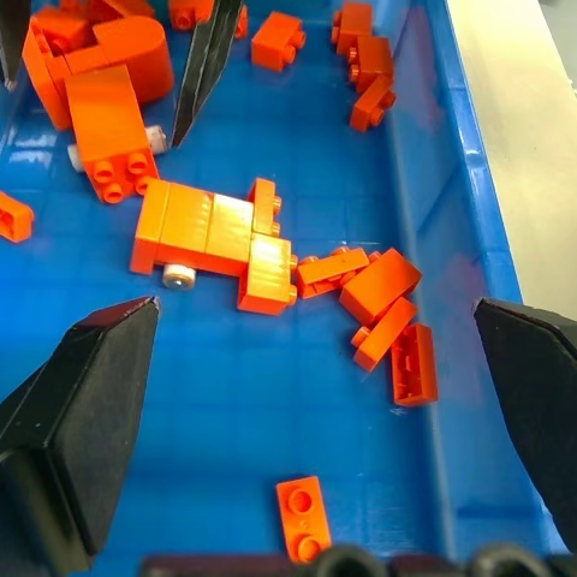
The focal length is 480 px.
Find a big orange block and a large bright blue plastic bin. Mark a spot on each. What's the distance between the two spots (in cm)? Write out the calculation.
Big orange block: pixel (301, 504), depth ≈ 16.2 cm
Large bright blue plastic bin: pixel (259, 402), depth ≈ 18.5 cm
Gap across the image ≈ 3.4 cm
Depth gap = 18.5 - 16.2 = 2.3 cm
Total distance = √(gap across the image² + depth gap²) = √(3.4² + 2.3²) = 4.1 cm
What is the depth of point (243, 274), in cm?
19.5
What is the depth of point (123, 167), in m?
0.21
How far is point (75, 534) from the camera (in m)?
0.07
